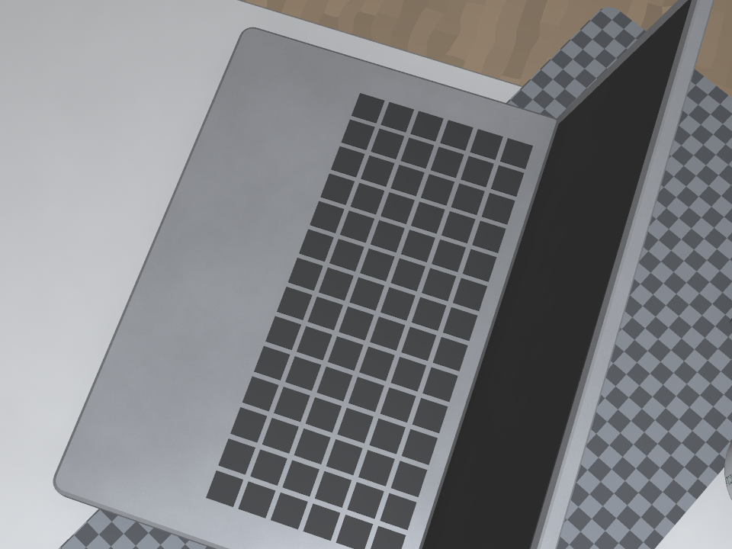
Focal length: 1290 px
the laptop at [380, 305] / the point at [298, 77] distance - 157 mm
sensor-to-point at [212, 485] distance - 714 mm
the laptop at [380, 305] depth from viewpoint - 750 mm
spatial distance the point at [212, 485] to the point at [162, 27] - 300 mm
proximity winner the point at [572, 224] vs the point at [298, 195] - the point at [572, 224]
